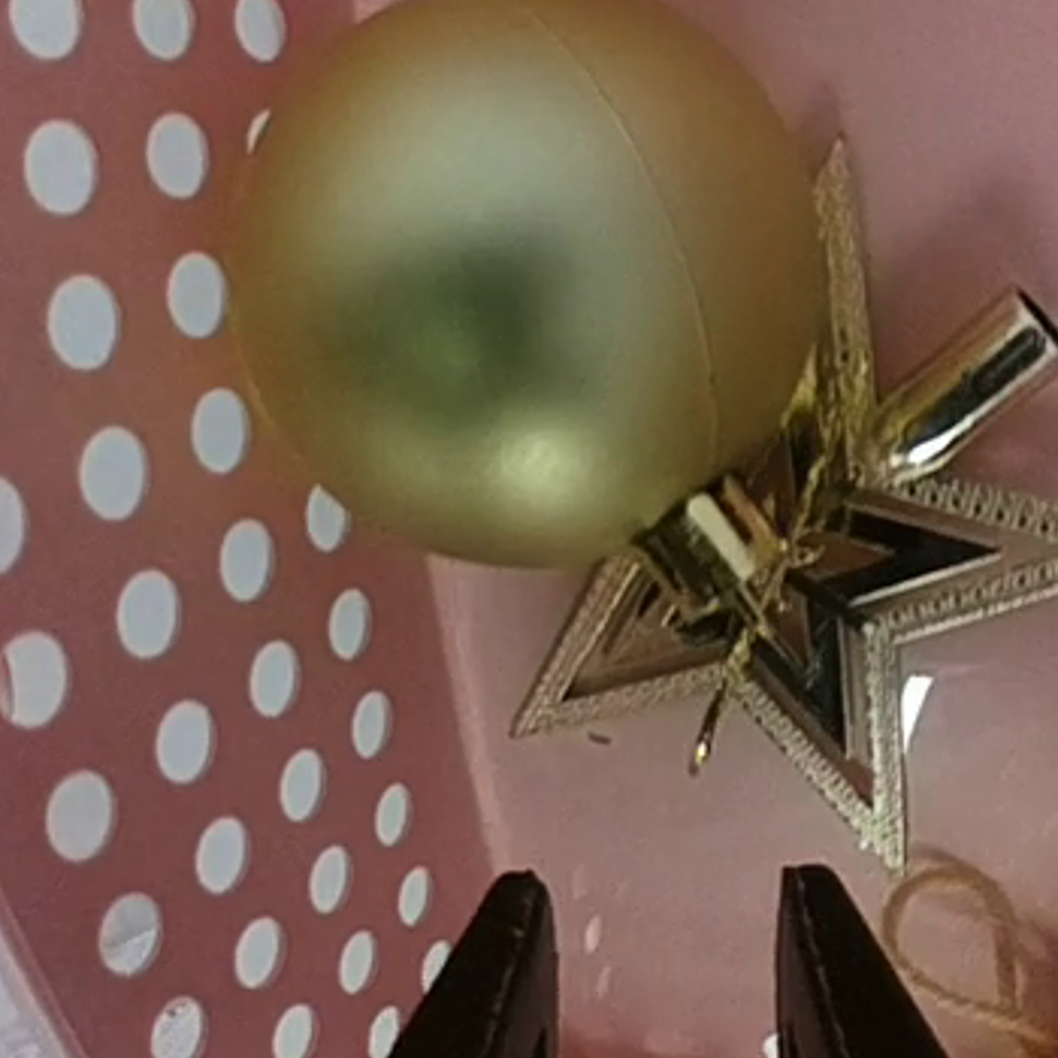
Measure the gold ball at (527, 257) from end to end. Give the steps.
Physical size ≈ 5.7 cm
Edges: (284, 433), (760, 91)
Size in pixels = √((760 - 284)² + (433 - 91)²) = 586 px
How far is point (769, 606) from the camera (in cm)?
12.4
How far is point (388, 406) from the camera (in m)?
0.09
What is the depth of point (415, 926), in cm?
13.6
